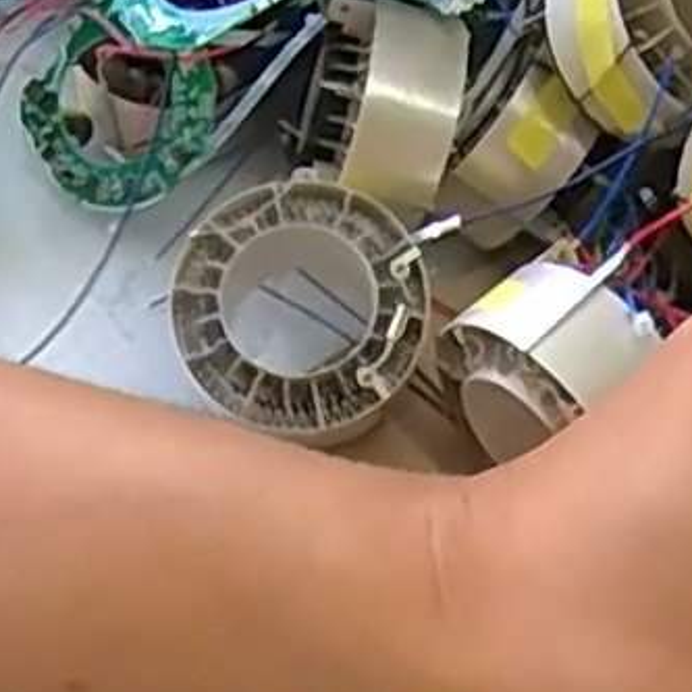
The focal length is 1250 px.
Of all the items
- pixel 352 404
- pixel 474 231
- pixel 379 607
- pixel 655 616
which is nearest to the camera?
pixel 655 616

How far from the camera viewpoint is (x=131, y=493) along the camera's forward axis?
0.246 meters

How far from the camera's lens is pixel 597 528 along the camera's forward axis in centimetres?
21.0

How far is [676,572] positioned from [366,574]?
5.5 centimetres

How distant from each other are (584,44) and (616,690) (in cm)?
17.2

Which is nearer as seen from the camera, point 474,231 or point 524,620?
point 524,620

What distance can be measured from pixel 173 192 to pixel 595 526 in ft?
0.676

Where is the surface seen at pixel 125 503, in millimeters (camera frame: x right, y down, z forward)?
(-43, 31, 245)

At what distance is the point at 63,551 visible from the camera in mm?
242

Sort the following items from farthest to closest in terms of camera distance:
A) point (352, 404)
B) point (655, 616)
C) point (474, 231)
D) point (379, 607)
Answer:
point (474, 231) → point (352, 404) → point (379, 607) → point (655, 616)

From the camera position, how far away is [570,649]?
0.697 feet

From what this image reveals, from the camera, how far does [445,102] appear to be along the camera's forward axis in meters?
0.332

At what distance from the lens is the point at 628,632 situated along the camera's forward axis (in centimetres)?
20.7

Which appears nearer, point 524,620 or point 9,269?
point 524,620

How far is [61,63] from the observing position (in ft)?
1.244

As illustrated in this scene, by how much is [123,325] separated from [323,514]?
14.8 centimetres

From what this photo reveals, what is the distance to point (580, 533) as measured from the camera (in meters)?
0.212

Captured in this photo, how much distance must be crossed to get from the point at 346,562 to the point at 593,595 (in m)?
0.044

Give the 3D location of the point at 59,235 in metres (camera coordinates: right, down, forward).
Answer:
(-0.089, -0.034, 0.383)

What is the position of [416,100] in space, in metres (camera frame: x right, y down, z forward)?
(0.019, -0.065, 0.329)

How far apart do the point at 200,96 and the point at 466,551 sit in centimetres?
18.6

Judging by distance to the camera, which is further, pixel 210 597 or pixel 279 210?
pixel 279 210

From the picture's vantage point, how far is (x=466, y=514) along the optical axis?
0.232m
